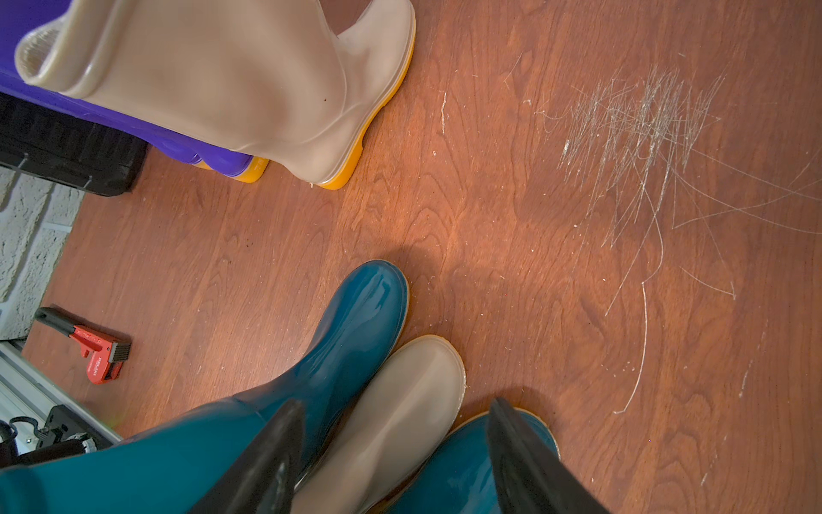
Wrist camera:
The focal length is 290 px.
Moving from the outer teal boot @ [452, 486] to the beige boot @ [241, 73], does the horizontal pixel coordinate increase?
no
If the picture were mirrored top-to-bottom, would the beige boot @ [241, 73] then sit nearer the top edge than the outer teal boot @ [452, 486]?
no
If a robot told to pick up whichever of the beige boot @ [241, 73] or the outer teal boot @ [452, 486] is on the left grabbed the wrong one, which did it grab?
the outer teal boot
